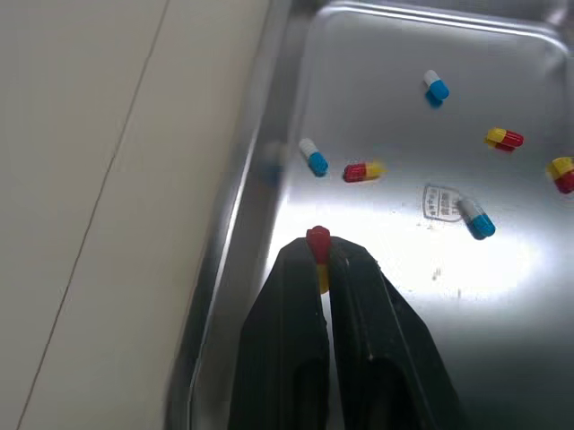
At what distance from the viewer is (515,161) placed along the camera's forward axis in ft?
0.635

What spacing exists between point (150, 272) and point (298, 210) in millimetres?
80

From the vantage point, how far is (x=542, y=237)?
176 millimetres

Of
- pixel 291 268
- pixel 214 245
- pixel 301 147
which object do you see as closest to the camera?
pixel 291 268

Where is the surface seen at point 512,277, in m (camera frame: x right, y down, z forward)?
(0.107, 0.029, 0.168)

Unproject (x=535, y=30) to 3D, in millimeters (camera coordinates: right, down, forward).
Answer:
(157, -119, 222)

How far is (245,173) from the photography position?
0.164 m

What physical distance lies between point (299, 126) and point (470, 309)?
0.130 meters

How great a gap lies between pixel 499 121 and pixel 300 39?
0.129 m

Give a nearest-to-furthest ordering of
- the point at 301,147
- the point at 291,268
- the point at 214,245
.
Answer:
the point at 291,268 < the point at 214,245 < the point at 301,147

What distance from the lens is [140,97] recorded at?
0.219 meters

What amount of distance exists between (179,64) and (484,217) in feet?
0.652

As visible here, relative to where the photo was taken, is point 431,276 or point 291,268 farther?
point 431,276

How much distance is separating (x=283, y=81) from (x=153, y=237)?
0.364 feet

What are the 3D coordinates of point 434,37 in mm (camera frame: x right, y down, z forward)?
(93, -116, 224)

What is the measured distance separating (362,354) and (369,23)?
0.228m

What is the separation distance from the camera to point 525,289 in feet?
0.544

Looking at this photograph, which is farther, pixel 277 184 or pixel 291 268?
pixel 277 184

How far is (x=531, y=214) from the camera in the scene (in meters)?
0.181

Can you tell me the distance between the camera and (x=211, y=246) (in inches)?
5.87

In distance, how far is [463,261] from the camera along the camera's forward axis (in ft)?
0.560

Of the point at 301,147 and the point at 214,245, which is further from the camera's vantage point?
the point at 301,147

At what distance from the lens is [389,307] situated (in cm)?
6.7
